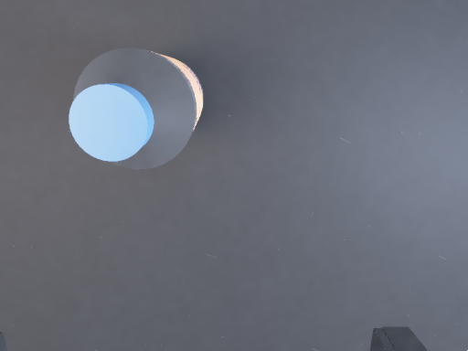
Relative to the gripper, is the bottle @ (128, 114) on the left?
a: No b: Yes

b

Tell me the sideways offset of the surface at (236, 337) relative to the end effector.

Right by 0.7 inches.

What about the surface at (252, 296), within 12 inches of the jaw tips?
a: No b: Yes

b

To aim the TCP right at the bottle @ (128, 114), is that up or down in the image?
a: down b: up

b

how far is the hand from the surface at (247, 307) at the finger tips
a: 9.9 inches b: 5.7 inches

a

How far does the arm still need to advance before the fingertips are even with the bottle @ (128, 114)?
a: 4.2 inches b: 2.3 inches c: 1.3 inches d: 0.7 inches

b

